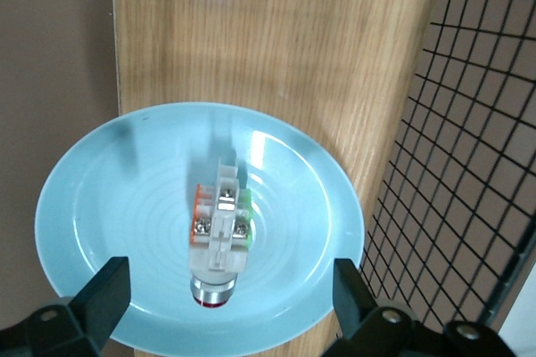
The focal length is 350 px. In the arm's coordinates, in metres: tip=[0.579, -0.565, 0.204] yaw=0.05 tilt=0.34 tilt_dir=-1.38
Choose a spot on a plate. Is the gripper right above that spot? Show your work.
Plate: pixel (99, 197)
Going straight down, the gripper lands at: (231, 257)
Gap right in the image ≈ -0.075 m
Gap up in the image ≈ 0.018 m
Image right, in the arm's axes = (cos(yaw), sin(yaw)) = (cos(0.05), sin(0.05)) = (0.999, 0.050)
Image up, in the arm's axes = (-sin(yaw), cos(yaw)) = (-0.050, 0.999)
Move = gap right × image right + gap up × image up = -0.075 × (0.999, 0.050) + 0.018 × (-0.050, 0.999) = (-0.076, 0.014) m
New position = tip + move = (0.579, -0.565) + (-0.076, 0.014) = (0.503, -0.551) m
Distance to move = √((-0.076)² + 0.014²) = 0.077 m
Lined up (within 0.02 m)? 0.077 ≥ 0.02, so no
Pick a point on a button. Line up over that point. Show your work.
Button: pixel (220, 231)
Going straight down, the gripper lands at: (231, 257)
Gap right in the image ≈ -0.005 m
Gap up in the image ≈ 0.016 m
Image right, in the arm's axes = (cos(yaw), sin(yaw)) = (cos(0.05), sin(0.05)) = (0.999, 0.050)
Image up, in the arm's axes = (-sin(yaw), cos(yaw)) = (-0.050, 0.999)
Move = gap right × image right + gap up × image up = -0.005 × (0.999, 0.050) + 0.016 × (-0.050, 0.999) = (-0.006, 0.016) m
New position = tip + move = (0.579, -0.565) + (-0.006, 0.016) = (0.573, -0.549) m
Distance to move = √((-0.006)² + 0.016²) = 0.017 m
Lined up before moving (within 0.02 m)? 0.017 < 0.02, so yes
